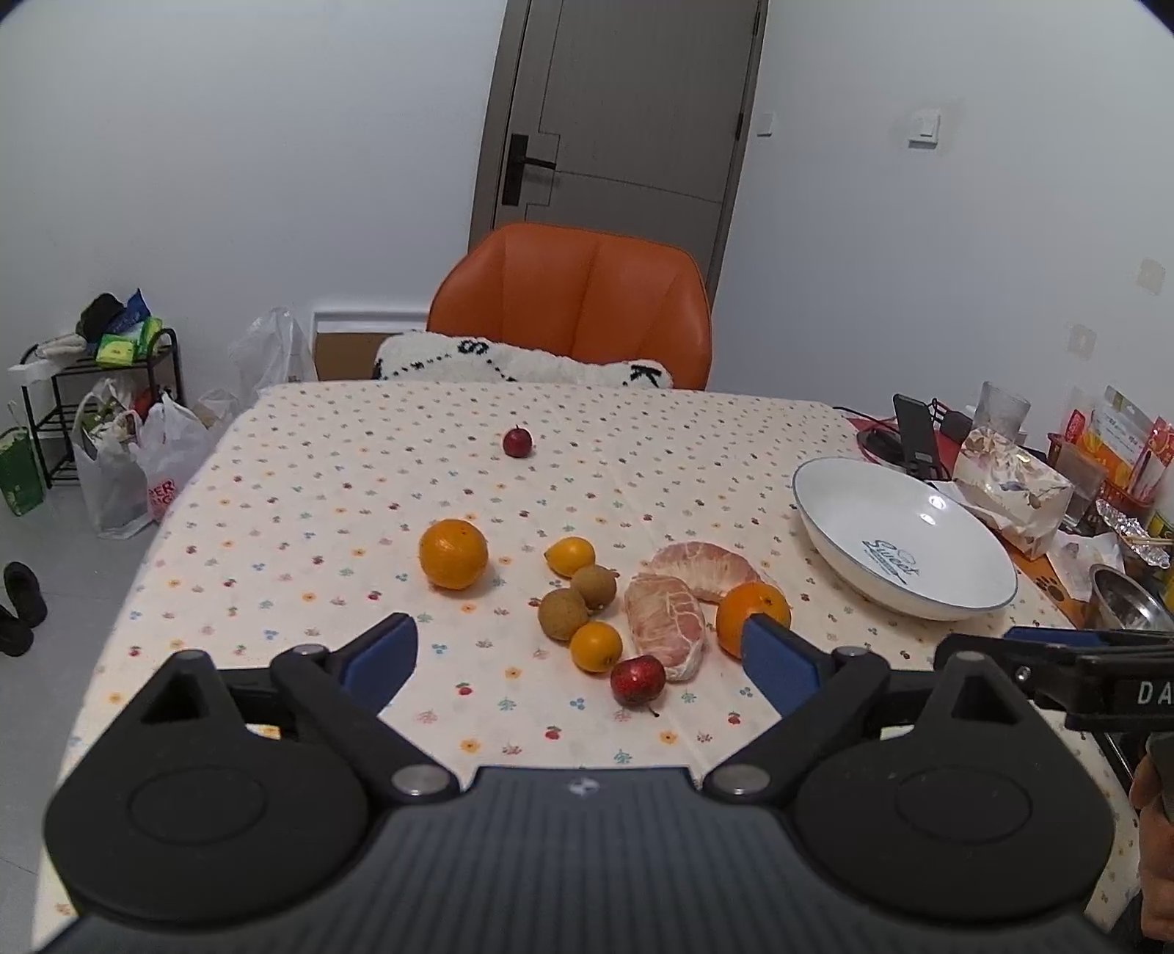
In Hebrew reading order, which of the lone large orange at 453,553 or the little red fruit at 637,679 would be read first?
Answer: The little red fruit
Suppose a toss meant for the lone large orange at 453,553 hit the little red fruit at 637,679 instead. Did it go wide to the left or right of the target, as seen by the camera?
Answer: Right
